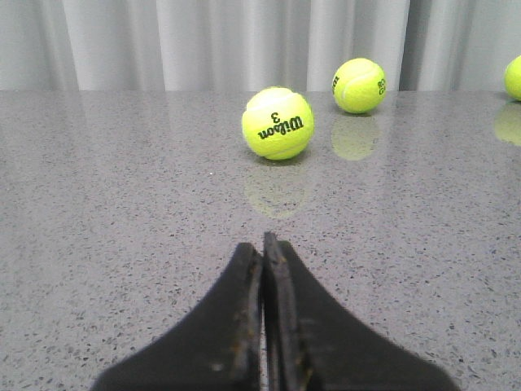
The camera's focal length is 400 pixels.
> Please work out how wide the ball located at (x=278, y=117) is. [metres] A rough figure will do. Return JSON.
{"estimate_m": 0.07}
